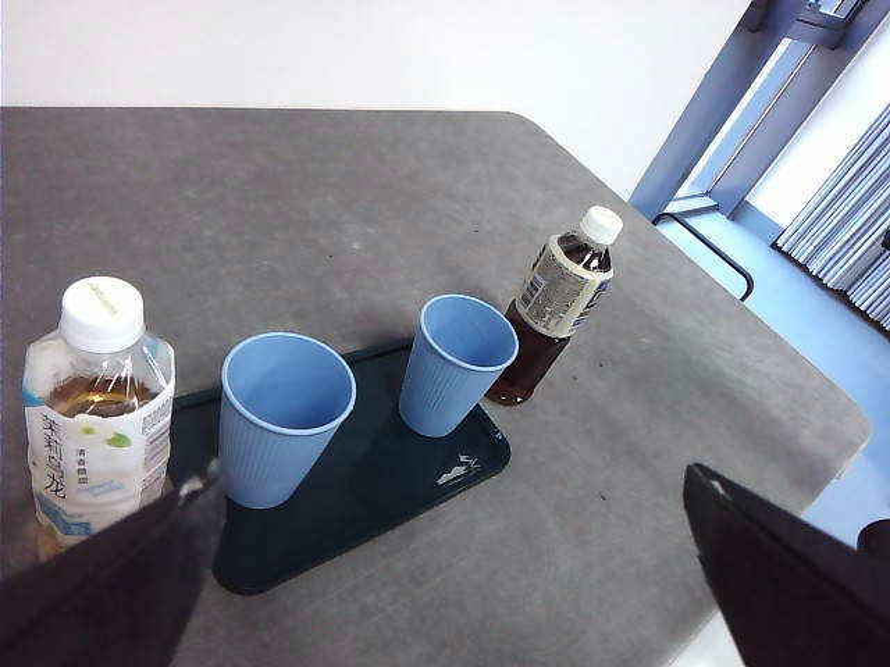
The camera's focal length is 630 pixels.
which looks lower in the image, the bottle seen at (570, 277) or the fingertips the fingertips
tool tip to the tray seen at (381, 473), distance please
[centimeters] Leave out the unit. 39.5
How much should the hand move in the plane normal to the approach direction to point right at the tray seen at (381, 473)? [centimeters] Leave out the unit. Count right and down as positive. (-6.0, +21.0)
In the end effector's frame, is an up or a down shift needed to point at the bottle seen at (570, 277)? down
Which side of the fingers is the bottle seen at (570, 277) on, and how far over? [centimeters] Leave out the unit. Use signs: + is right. +9.0
